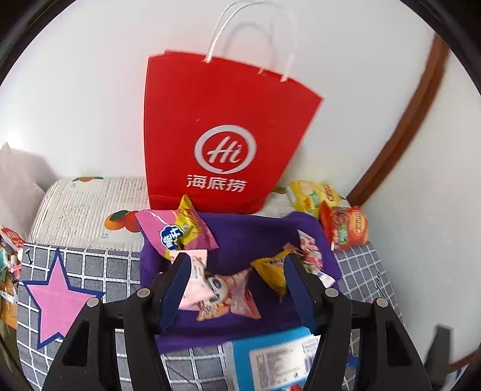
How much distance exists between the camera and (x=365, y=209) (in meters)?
0.612

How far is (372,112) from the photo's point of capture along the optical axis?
0.360m

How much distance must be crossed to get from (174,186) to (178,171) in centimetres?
3.5

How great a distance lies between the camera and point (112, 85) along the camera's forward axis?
208 millimetres

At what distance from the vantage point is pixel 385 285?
36.9cm

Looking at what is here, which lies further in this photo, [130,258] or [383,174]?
[383,174]

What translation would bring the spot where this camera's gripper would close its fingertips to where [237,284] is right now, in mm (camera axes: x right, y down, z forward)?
(1, 66, 103)

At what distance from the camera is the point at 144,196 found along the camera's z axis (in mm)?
346

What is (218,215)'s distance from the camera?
32.5 centimetres

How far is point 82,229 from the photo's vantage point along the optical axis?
0.826ft

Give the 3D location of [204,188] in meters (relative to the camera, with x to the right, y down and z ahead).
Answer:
(-0.055, -0.034, 0.301)

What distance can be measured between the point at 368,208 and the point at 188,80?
0.736 m

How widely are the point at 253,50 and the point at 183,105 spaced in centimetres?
18.1

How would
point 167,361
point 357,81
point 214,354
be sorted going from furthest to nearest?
1. point 357,81
2. point 214,354
3. point 167,361

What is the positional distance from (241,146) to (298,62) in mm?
217

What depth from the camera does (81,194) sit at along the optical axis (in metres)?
0.290

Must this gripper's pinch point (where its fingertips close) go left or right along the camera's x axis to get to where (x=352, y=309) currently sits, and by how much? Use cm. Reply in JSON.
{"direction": "right", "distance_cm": 5.0}

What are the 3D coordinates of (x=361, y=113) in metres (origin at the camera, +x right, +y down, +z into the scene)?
(0.332, -0.255, 0.362)

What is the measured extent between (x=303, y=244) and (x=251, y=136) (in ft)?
0.704

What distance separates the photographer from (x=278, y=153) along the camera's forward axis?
0.268 meters

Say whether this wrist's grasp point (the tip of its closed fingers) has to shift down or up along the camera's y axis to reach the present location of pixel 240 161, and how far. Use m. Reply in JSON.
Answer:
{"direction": "up", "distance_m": 0.104}

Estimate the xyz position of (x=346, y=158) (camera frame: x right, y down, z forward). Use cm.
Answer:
(34.1, -15.8, 49.0)

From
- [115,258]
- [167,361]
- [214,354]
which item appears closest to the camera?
[167,361]

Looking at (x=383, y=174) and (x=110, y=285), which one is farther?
(x=383, y=174)

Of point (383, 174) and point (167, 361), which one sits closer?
point (167, 361)

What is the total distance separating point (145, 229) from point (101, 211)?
0.145 m

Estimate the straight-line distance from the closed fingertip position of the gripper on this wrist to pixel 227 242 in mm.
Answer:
200
